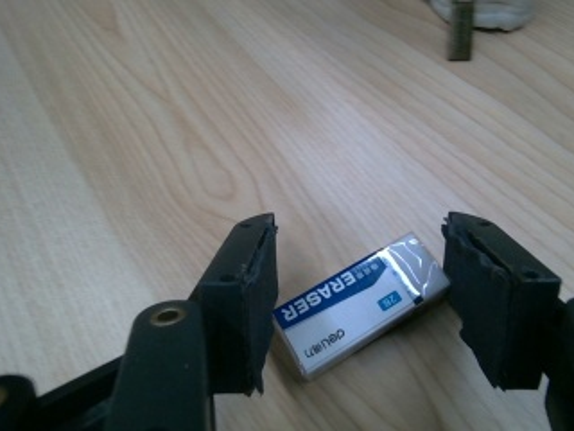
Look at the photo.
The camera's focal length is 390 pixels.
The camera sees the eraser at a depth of 8.4 cm.
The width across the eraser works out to 1.5 cm.
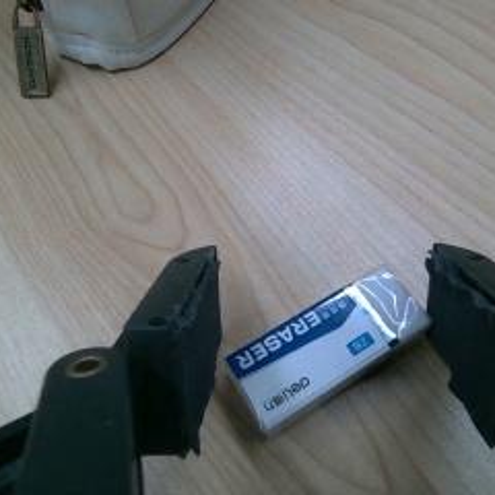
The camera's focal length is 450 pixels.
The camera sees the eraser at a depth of 9.4 cm.
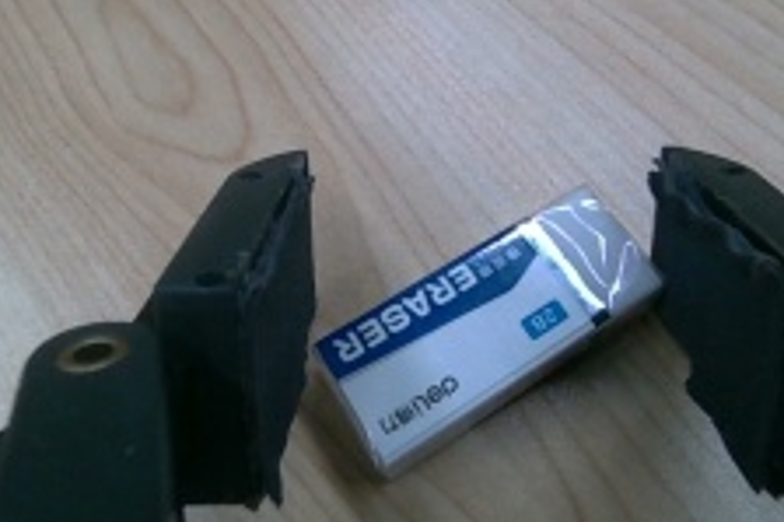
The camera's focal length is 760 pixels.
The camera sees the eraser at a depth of 8.5 cm.
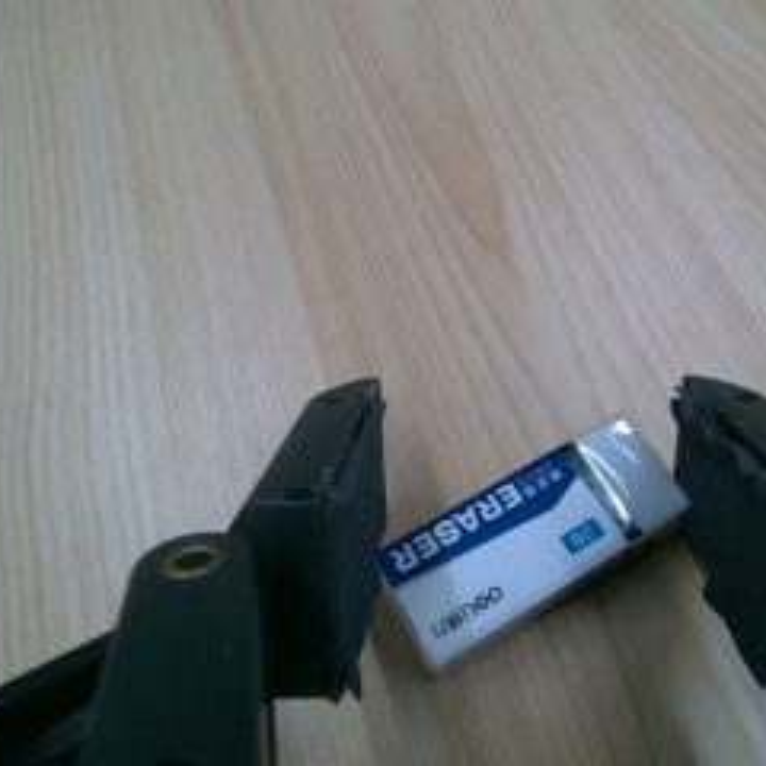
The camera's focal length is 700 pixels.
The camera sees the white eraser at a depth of 9.6 cm.
